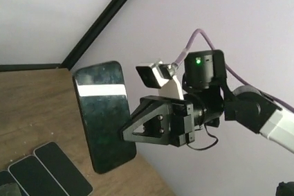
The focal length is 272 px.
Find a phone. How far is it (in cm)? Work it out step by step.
Location: (103, 115)
Edges: (95, 64), (116, 168)
Size in the image = √((116 - 95)² + (168 - 64)²) = 106 px
Actual size ≈ 14.2 cm
Depth = focal length · actual size / size in the image = 272 · 14.2 / 106 = 36.4 cm
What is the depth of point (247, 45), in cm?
77.3
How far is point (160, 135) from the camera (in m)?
0.398
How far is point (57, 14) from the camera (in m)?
0.725
